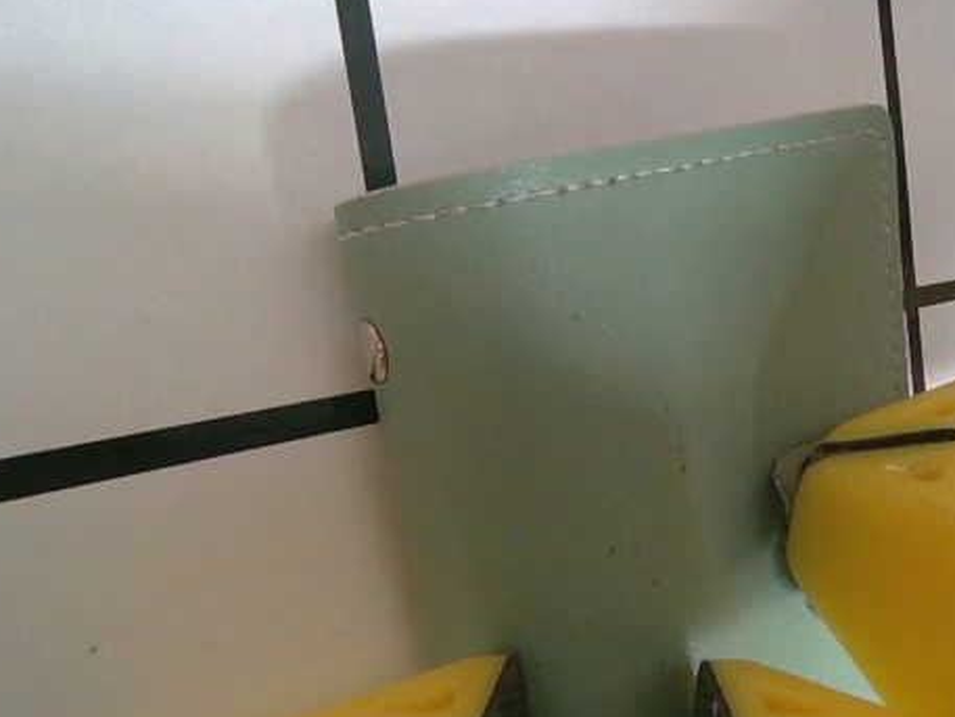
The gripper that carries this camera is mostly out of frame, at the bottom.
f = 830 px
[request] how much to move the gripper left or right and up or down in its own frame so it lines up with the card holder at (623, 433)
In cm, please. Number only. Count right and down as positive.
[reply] [0.1, -3.0]
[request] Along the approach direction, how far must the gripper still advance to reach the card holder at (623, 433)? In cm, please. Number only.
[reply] 0.8
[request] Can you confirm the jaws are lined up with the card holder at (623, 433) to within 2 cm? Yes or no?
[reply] No
